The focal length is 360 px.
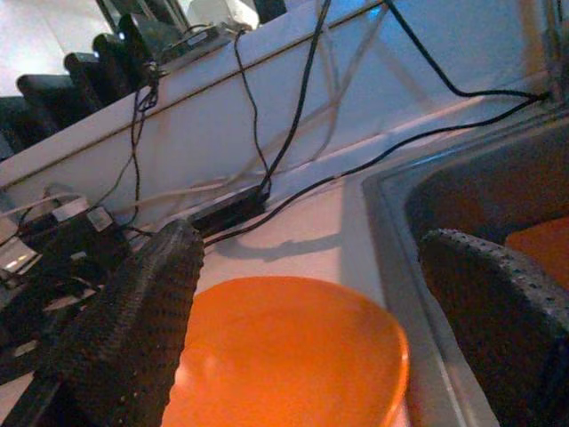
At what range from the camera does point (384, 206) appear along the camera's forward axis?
0.396 m

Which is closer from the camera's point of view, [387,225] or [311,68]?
[387,225]

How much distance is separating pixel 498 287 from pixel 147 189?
1.990 feet

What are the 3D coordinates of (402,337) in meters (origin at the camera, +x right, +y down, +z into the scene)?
(0.059, 0.061, 0.178)

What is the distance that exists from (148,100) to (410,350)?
0.409 metres

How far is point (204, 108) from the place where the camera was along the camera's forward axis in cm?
53.2

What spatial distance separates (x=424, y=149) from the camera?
19.65 inches

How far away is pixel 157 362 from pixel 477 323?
69 millimetres

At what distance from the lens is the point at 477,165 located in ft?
1.404

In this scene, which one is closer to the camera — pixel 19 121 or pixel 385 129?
pixel 385 129

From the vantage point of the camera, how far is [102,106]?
2.020 ft

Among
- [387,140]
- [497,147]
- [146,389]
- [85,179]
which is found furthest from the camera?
[85,179]

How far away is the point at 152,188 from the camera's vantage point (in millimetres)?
603

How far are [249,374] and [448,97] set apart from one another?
447 millimetres

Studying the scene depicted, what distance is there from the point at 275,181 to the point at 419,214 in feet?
0.793

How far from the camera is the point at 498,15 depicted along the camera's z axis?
0.441 m

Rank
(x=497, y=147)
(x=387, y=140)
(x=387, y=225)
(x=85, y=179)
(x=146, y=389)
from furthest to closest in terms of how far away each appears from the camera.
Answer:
(x=85, y=179) > (x=387, y=140) > (x=497, y=147) > (x=387, y=225) > (x=146, y=389)

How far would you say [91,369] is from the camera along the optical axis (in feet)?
0.176

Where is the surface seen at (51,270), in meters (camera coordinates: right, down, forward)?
(-0.357, 0.084, 0.541)

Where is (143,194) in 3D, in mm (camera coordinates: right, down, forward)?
(-243, -37, 611)

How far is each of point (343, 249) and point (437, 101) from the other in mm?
290

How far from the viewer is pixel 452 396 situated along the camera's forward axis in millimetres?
163

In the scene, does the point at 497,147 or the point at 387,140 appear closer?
the point at 497,147
